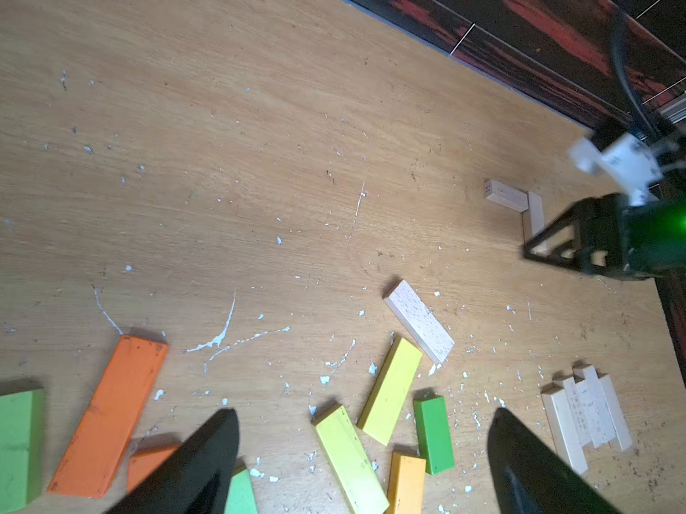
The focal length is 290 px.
<question>Which of these is closer to the viewer: the spot at pixel 263,432 or the spot at pixel 305,69?</question>
<answer>the spot at pixel 263,432</answer>
<question>Which of these is closer to the viewer: the spot at pixel 434,185 or the spot at pixel 455,23?</question>
<answer>the spot at pixel 434,185</answer>
<question>Which of these is closer to the viewer: the spot at pixel 535,170 or the spot at pixel 130,276?</question>
<answer>the spot at pixel 130,276</answer>
<question>what depth is the spot at pixel 97,484 at</question>
<answer>approx. 7.3 inches</answer>
<question>how far away is the spot at pixel 455,23 from the spot at pixel 263,432</question>
<answer>approx. 23.0 inches</answer>
<question>Between the spot at pixel 305,69 and the spot at pixel 434,185, what's the distance?</question>
<answer>approx. 8.4 inches</answer>
